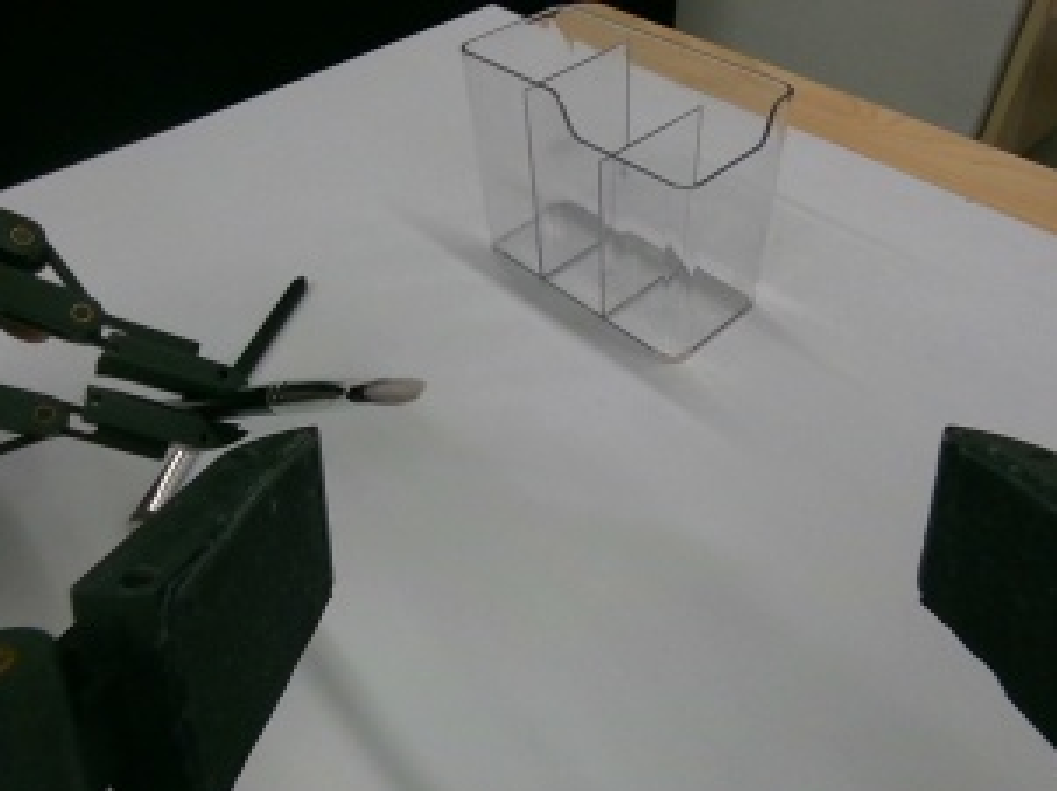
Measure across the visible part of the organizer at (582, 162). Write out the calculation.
Real size ≈ 13.5 cm
Edge pixels: (475, 122), (766, 235)
Size in pixels = √((766 − 475)² + (235 − 122)²) = 312 px
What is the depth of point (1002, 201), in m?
0.425
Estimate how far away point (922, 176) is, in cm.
44.6
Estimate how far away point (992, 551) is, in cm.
8.7
